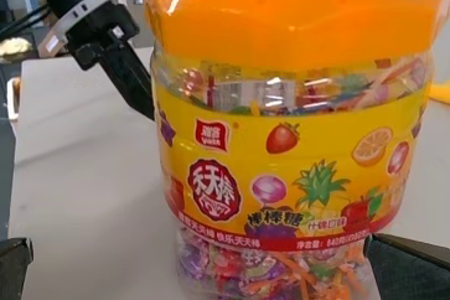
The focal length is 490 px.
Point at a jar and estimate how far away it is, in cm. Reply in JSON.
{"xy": [291, 107], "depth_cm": 20.5}
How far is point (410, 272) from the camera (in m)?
0.085
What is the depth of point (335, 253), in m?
0.257
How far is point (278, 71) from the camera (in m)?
0.197
